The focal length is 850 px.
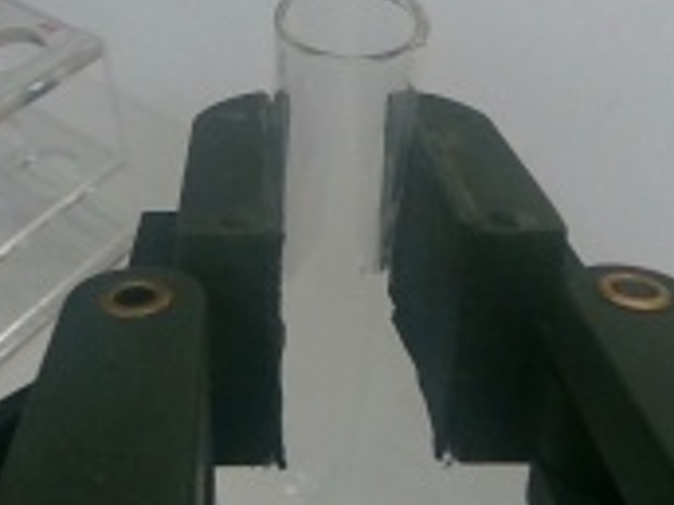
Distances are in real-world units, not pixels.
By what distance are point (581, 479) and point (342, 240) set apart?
0.104 feet

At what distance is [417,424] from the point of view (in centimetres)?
21.3

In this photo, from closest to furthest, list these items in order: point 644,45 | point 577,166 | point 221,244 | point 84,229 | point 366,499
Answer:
point 221,244
point 366,499
point 84,229
point 577,166
point 644,45

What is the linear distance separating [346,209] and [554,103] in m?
0.23

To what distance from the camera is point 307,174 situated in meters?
0.08

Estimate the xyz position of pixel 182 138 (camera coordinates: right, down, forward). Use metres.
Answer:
(-0.052, -0.038, 0.280)

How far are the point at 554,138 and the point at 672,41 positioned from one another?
0.08 metres

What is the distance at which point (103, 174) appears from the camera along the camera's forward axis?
22.1cm

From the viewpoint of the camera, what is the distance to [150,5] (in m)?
0.33

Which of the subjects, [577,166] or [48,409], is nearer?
[48,409]

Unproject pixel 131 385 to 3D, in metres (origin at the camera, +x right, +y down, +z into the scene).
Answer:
(-0.015, 0.010, 0.062)

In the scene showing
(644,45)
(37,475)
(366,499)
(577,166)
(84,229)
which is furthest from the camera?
(644,45)

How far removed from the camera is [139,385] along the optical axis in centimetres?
6.2

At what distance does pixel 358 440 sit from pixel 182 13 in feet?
0.64

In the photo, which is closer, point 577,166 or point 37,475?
point 37,475

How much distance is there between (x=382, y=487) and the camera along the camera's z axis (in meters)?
0.20

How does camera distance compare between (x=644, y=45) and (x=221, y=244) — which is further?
(x=644, y=45)

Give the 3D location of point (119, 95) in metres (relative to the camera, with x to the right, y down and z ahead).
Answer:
(-0.077, -0.055, 0.293)

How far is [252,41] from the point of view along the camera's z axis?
318mm

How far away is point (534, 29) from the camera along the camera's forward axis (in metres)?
0.33

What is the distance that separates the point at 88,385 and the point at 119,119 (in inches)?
9.27

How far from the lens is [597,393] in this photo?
67mm

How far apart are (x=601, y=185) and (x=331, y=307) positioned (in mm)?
198
